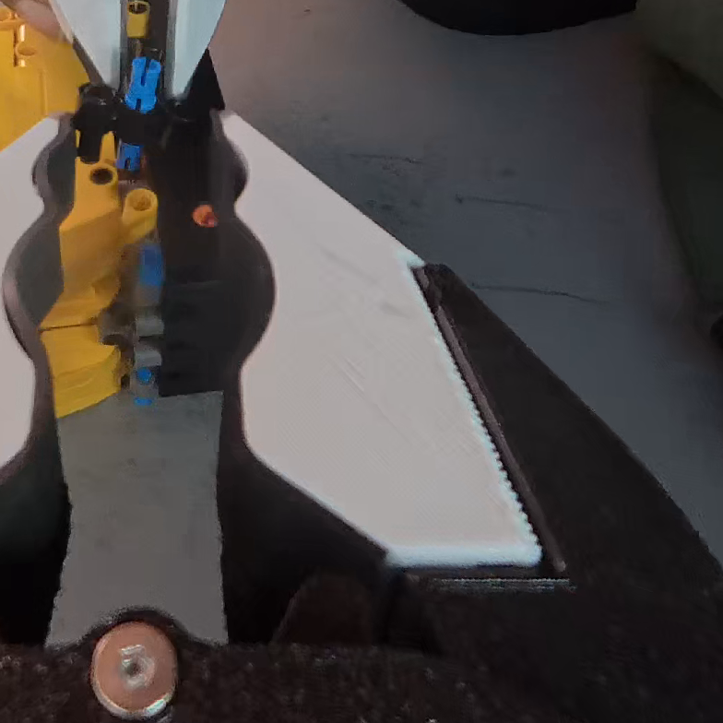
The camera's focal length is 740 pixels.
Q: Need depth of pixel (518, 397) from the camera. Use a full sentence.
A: Pixel (518, 397) sits 88 mm from the camera.
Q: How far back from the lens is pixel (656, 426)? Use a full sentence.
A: The distance from the camera to pixel (656, 426) comes out to 243 mm.
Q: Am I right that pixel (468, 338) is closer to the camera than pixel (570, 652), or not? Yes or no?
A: no
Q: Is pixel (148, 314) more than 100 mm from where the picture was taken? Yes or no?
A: yes
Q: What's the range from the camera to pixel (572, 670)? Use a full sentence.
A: From the lens, pixel (572, 670) is about 68 mm away.
